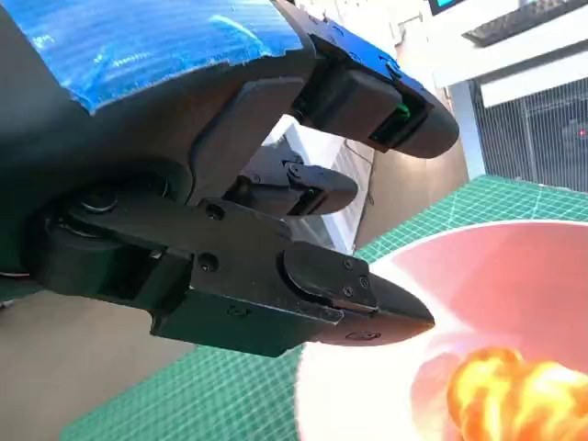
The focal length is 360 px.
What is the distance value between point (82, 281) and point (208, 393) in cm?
31.0

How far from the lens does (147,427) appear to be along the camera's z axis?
325mm

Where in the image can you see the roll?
(514, 396)

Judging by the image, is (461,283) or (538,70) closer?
(461,283)

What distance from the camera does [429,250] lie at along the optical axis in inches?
9.35

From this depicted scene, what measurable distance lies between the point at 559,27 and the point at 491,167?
16.96 inches

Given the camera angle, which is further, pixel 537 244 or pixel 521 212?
pixel 521 212

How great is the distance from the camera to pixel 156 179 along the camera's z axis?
67 millimetres

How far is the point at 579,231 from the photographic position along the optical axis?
195 mm

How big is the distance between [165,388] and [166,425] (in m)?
0.05

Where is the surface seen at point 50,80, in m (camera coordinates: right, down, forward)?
(-0.033, -0.020, 0.049)

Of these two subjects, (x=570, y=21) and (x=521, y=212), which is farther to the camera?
(x=570, y=21)

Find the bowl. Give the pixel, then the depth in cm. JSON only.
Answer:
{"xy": [514, 276], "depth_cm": 22.5}

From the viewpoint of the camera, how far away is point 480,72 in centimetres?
86.0

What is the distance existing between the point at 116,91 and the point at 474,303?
24.6cm

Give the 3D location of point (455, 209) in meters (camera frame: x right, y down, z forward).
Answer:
(0.192, -0.016, 0.424)

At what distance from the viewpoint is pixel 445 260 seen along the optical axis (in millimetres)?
237

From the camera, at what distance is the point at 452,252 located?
0.771 feet

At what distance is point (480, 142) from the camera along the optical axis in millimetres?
1079
